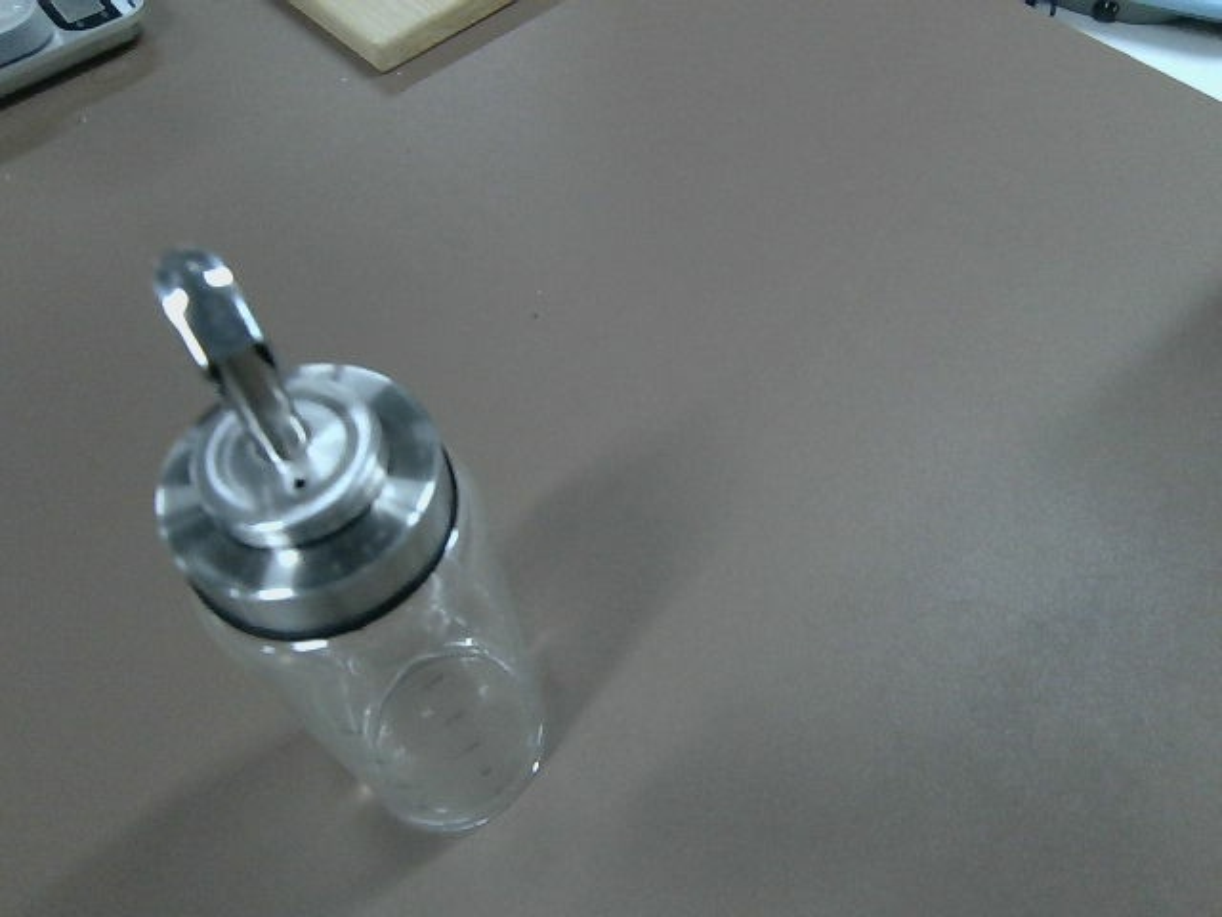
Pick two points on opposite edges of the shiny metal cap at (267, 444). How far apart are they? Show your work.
True span ≈ 4.8 cm
Opposite edges: (174, 445), (439, 443)
Apparent span = √((439 − 174)² + (445 − 443)²) = 265 px
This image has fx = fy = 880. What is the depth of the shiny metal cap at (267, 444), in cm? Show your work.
Distance = focal length × true span / apparent span = 880 × 4.8 / 265 = 15.9 cm
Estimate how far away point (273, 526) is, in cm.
14.7
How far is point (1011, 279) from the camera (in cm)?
39.1
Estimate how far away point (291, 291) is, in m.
0.407
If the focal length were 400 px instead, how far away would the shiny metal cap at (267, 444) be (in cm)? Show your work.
Distance = focal length × true span / apparent span = 400 × 4.8 / 265 = 7.2 cm
